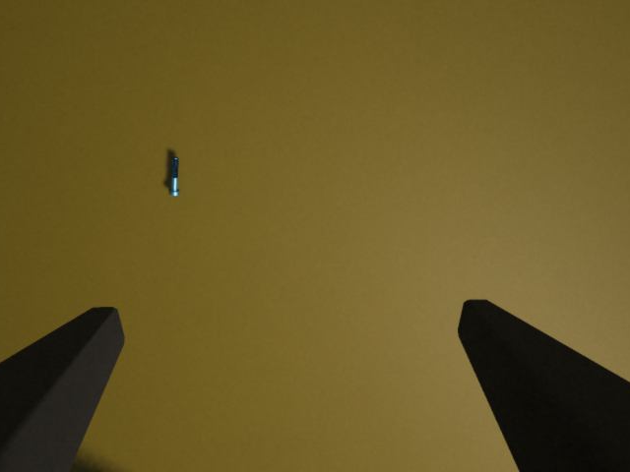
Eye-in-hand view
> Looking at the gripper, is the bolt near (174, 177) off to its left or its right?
left
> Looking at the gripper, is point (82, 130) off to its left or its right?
left
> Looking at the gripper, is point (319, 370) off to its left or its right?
right
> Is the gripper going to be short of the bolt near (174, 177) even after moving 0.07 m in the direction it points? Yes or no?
yes
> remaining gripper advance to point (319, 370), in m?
roughly 0.110 m
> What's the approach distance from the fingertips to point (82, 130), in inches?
roughly 4.3 in
